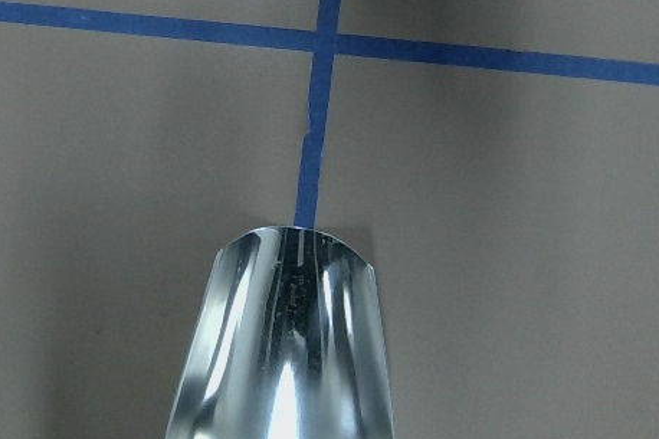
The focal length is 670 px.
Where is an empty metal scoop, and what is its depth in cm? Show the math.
Position in the image: (278, 396)
Edge pixels: (182, 376), (387, 376)
Size in pixels = 387 - 182 = 205 px
Actual size ≈ 9.3 cm
Distance = focal length · actual size / size in pixels = 670 · 9.3 / 205 = 30.4 cm
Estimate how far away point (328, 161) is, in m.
0.321
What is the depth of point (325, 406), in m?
0.287
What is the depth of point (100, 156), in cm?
32.7
